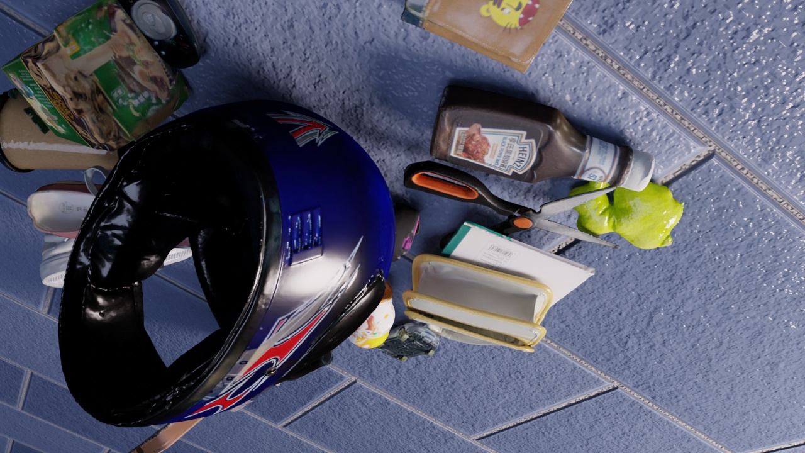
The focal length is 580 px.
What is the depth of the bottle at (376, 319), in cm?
76.2
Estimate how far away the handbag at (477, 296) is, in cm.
69.3
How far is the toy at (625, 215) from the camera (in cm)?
55.9
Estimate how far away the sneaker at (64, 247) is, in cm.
75.7
